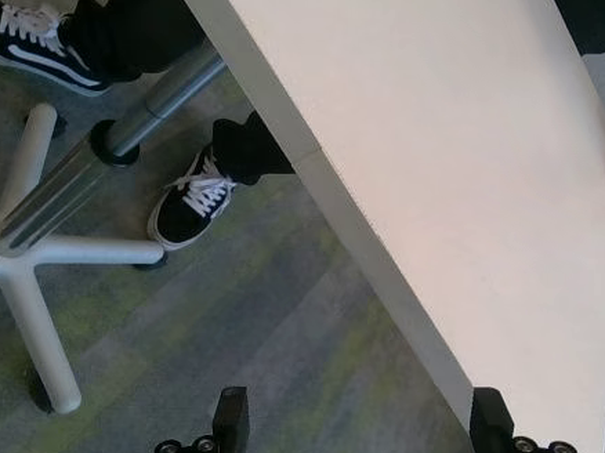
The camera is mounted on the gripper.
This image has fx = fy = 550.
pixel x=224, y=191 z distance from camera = 43 in
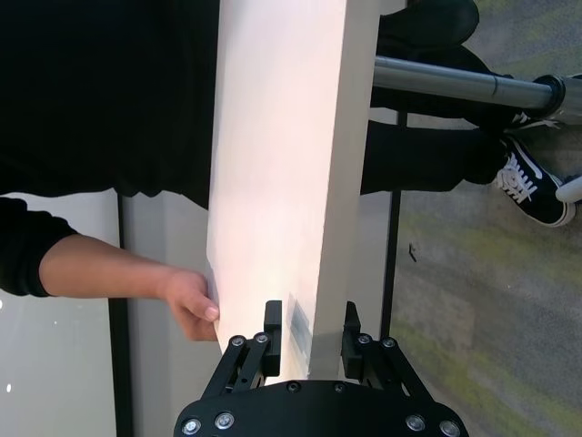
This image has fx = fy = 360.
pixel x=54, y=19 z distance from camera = 15 in
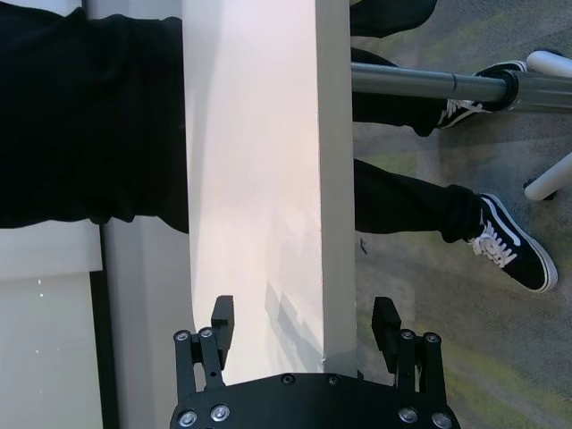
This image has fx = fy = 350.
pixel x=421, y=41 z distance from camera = 44 in
